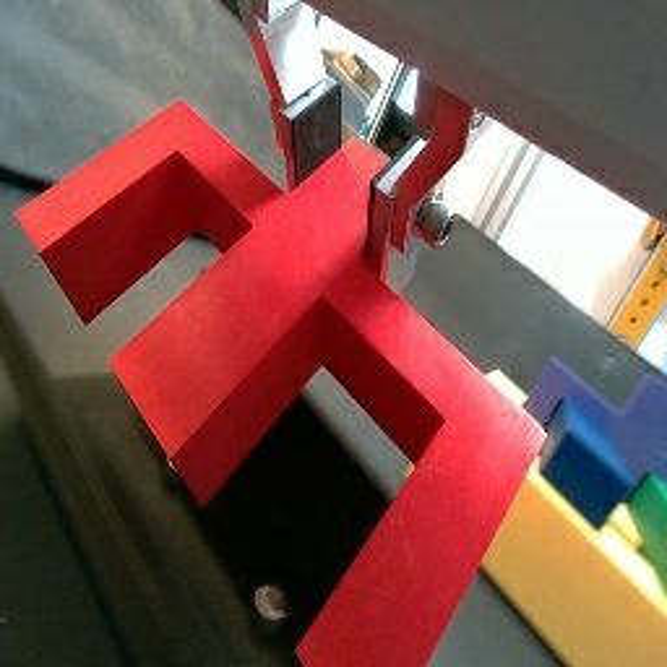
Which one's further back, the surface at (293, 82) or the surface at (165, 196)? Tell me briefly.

The surface at (165, 196) is more distant.

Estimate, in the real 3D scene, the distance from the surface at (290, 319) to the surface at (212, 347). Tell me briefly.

It's about 2.2 cm.

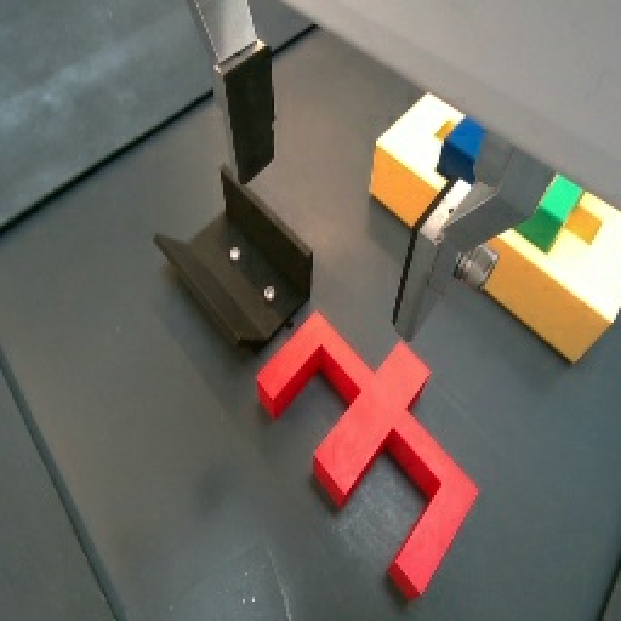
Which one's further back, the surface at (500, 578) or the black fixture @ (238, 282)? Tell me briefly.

The black fixture @ (238, 282) is more distant.

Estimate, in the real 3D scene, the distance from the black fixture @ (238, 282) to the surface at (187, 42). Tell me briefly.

It's about 27.5 cm.

